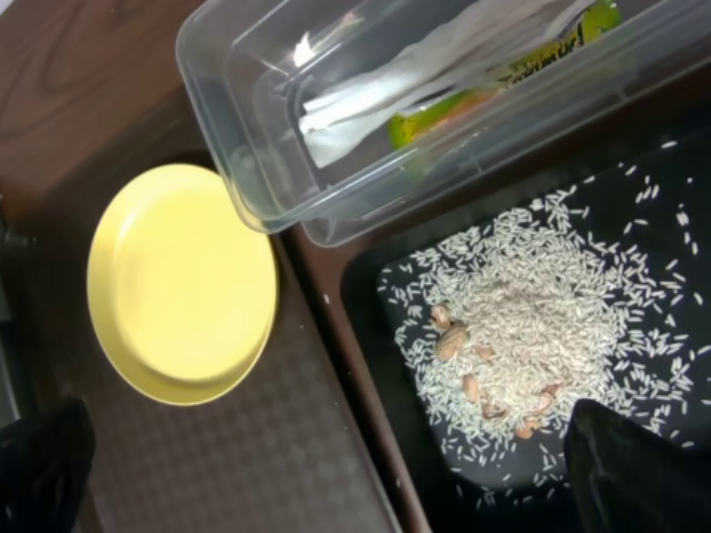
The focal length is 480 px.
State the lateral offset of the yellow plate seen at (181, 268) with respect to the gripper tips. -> 116 mm to the left
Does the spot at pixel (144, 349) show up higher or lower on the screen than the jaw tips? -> higher
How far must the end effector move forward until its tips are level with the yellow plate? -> around 277 mm
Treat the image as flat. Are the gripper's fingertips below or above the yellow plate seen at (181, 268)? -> below
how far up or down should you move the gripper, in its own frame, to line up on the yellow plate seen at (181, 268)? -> 92 mm down
